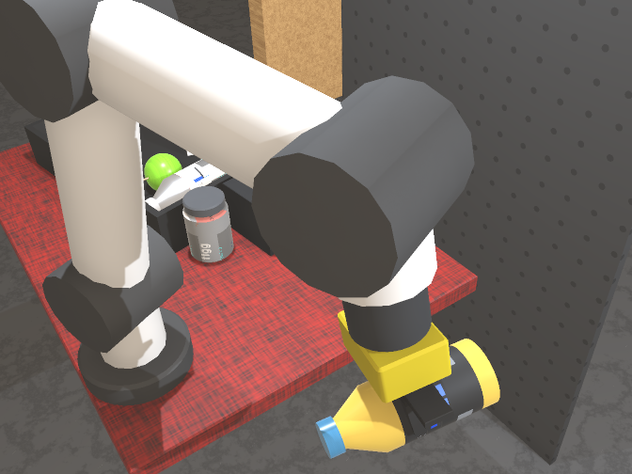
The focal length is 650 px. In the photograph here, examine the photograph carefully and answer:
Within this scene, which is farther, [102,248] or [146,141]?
[146,141]

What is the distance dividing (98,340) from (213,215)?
10.28 inches

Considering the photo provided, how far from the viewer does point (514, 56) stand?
3.759 ft

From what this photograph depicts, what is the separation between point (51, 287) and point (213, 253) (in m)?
0.278

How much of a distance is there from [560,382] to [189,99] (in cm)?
119.8

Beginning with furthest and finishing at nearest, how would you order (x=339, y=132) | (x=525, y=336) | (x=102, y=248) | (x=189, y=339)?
(x=525, y=336)
(x=189, y=339)
(x=102, y=248)
(x=339, y=132)

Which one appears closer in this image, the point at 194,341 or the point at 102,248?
the point at 102,248

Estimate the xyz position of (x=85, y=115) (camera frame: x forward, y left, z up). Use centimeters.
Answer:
(50.3, 18.1, 9.6)

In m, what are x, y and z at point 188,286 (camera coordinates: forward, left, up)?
(0.891, 0.176, -0.068)

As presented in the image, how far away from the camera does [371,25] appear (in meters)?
1.440

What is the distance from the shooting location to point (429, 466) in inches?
60.29

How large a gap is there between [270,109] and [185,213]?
51.0cm

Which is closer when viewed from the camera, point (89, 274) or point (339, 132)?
point (339, 132)

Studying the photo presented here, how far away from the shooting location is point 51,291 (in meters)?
0.672

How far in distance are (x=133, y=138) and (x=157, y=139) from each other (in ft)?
2.215

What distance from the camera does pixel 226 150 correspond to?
0.416 m

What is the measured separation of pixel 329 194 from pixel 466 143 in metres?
0.110

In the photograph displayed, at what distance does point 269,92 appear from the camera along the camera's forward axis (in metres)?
0.407

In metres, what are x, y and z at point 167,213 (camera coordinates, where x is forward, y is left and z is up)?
(0.904, 0.208, 0.032)

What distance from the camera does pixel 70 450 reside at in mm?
1591

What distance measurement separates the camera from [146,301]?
0.680 meters

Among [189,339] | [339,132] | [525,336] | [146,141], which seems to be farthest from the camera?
[525,336]

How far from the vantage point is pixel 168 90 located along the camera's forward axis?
1.389 ft
